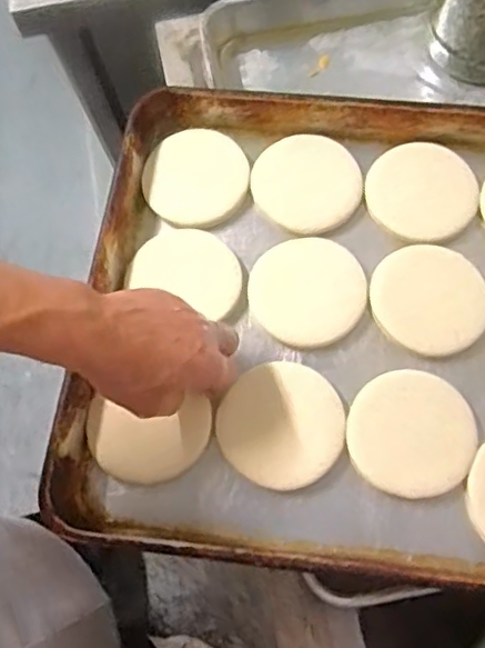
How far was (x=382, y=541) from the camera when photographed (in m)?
0.524

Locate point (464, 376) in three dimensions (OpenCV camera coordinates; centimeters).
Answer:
(18.7, 4.3, 55.1)

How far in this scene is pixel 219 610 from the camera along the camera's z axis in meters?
1.274

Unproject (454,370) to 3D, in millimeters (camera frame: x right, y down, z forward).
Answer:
(179, 39, 553)

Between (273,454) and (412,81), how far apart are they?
1.508 feet

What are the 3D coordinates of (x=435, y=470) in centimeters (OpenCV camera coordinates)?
(15.2, 11.4, 51.9)

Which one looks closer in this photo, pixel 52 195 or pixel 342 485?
pixel 342 485

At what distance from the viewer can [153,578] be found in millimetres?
1287

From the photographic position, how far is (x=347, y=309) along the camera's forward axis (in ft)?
1.885

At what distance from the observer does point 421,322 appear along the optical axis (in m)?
0.567

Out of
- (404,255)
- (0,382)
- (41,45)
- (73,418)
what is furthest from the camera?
(41,45)

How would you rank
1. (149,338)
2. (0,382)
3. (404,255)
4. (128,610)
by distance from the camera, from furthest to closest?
(0,382)
(128,610)
(404,255)
(149,338)

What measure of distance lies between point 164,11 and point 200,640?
107.9 centimetres

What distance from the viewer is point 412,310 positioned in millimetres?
570

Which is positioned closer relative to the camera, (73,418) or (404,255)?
(73,418)

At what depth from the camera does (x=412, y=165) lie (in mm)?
618

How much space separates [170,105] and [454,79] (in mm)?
328

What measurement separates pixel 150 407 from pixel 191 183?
234 mm

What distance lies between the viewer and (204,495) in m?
0.531

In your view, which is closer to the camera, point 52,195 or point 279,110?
point 279,110

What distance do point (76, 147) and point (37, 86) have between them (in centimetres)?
18.3

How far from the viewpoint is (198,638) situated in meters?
1.269

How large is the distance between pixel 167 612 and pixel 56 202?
1071 millimetres
